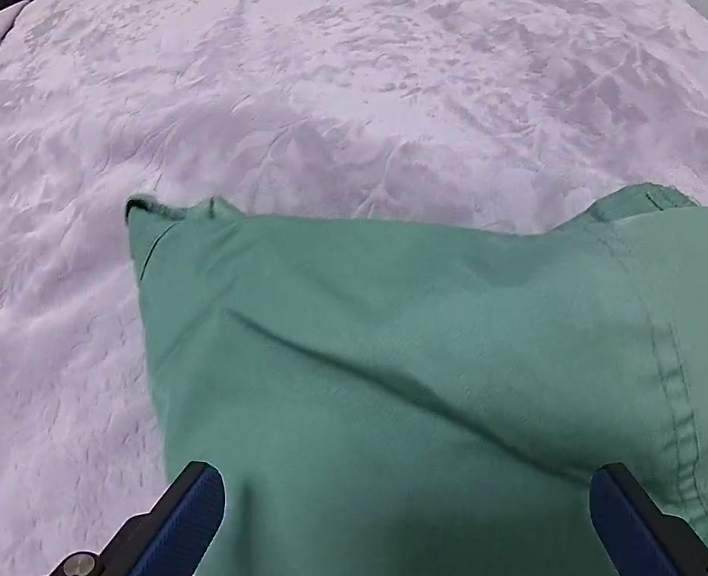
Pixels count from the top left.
Depth to the spot at (x=321, y=564), please. Use cm. Leave out the unit.

11.6

The spot at (x=651, y=161) is how far from the camera in cm? Leave out the unit.

23.5

Figure out whether the spot at (x=85, y=453) or the spot at (x=251, y=327) is nearer the camera.

spot at (x=251, y=327)

Need to know the nearer one: the spot at (x=24, y=362) or the spot at (x=405, y=280).

spot at (x=405, y=280)

Tell me the distance from the viewpoint to the spot at (x=515, y=156). Use cm. Leave out the unit.

23.9

